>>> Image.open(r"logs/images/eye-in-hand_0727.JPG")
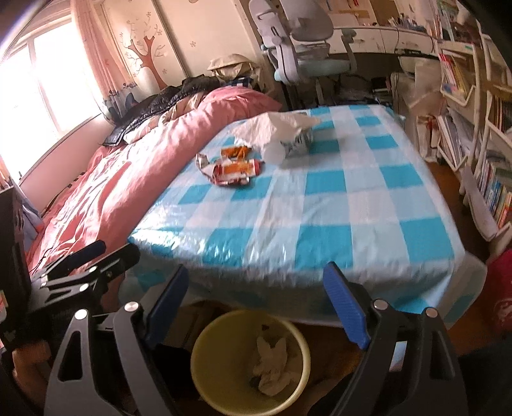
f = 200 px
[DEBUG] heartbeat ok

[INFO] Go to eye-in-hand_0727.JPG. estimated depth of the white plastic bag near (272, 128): 30.0 cm
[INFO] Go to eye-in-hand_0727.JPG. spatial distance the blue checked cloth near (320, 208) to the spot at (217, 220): 14.0 cm
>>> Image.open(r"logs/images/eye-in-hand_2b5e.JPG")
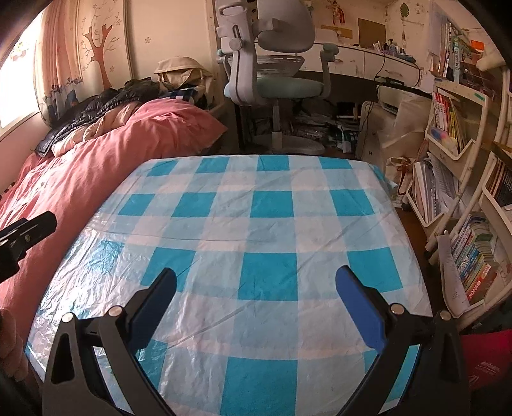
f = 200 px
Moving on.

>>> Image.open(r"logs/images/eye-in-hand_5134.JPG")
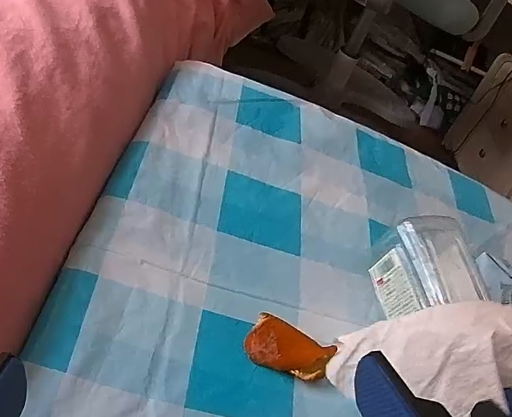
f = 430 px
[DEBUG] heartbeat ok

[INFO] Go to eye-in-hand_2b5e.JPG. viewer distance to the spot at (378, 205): 24.0 cm
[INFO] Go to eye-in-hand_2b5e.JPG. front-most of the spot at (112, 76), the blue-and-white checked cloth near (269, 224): the blue-and-white checked cloth near (269, 224)
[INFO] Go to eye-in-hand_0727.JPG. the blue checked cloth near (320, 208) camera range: 22.5 cm
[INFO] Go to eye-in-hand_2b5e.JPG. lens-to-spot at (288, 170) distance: 32.2 cm
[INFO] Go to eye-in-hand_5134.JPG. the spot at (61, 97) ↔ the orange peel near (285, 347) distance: 19.3 cm
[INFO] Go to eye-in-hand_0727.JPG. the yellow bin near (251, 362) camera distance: 43.1 cm
